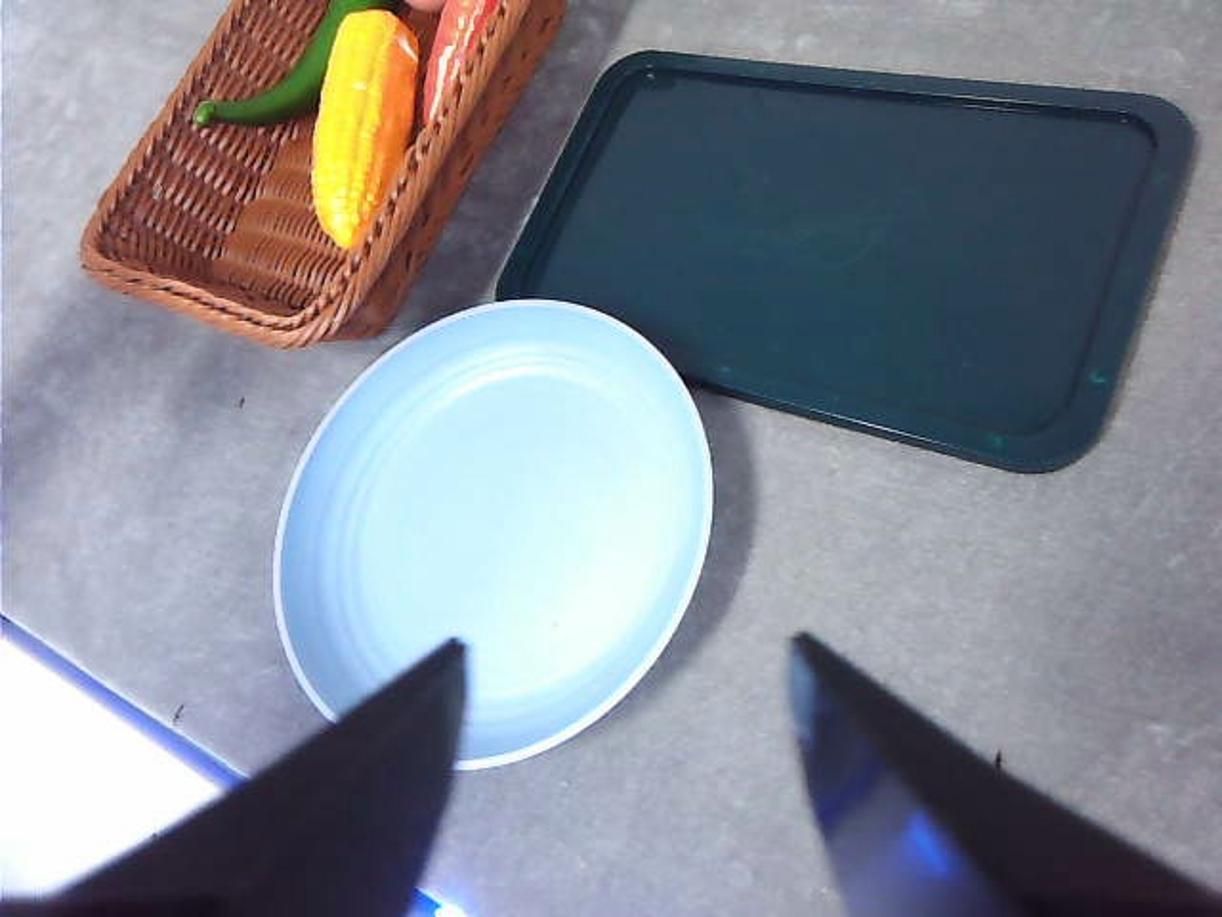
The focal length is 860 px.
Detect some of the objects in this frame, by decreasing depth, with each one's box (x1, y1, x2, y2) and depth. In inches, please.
- brown wicker basket: [82, 0, 565, 348], 19.2 in
- green chili pepper: [193, 0, 399, 124], 18.7 in
- yellow corn: [311, 10, 418, 248], 16.5 in
- light blue plate: [275, 300, 712, 770], 14.8 in
- dark green tray: [498, 52, 1191, 472], 13.3 in

